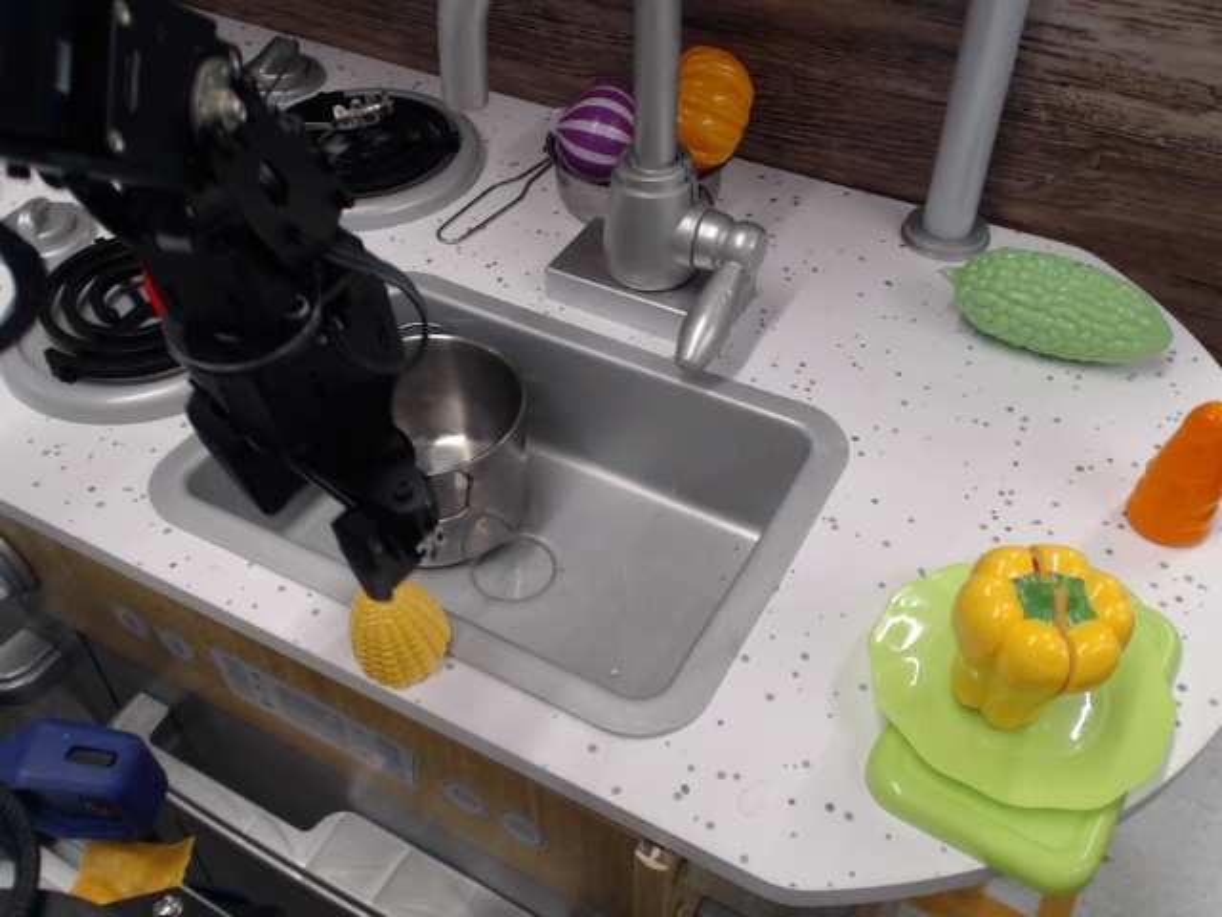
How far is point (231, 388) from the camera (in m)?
0.312
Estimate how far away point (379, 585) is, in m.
0.351
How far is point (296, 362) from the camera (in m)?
0.302
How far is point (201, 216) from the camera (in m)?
0.264
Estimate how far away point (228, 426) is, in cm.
35.2
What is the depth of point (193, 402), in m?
0.354
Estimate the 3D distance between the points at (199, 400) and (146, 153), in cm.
14.7
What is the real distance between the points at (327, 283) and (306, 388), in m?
0.030
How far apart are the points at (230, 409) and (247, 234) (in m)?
0.078
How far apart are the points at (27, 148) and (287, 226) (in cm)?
7.4
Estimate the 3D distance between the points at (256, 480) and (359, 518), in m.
0.067
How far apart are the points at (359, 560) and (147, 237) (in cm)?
11.6
